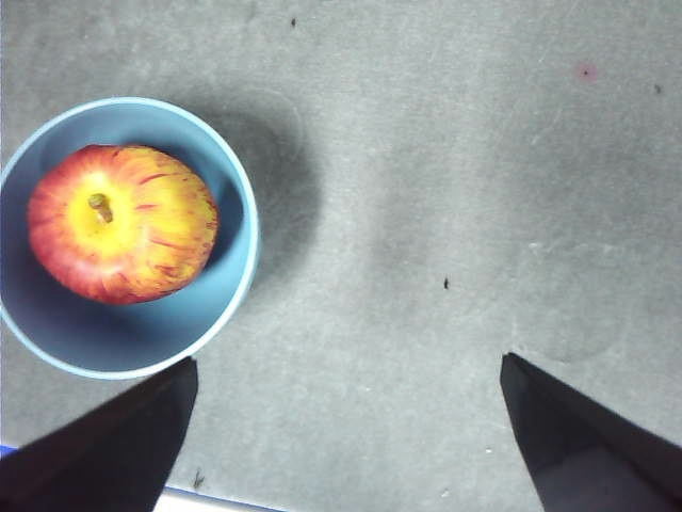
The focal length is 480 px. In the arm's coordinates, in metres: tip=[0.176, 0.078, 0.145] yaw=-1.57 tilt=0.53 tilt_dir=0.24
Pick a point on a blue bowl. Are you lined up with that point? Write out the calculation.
Blue bowl: pixel (229, 309)
Spot straight below the gripper: (382, 347)
Offset right in the image ≈ -0.058 m
Offset up in the image ≈ 0.017 m
Image right, in the arm's axes = (cos(yaw), sin(yaw)) = (cos(-1.57), sin(-1.57)) = (0.001, -1.000)
Image up, in the arm's axes = (-sin(yaw), cos(yaw)) = (1.000, 0.001)
Move = offset right · image right + offset up · image up = -0.058 · (0.001, -1.000) + 0.017 · (1.000, 0.001) = (0.017, 0.058) m
Goal = tip + move = (0.176, 0.078) + (0.017, 0.058) = (0.193, 0.136) m
Distance to move = √(0.017² + 0.058²) = 0.060 m
Lined up (within 0.02 m)? 0.060 ≥ 0.02, so no
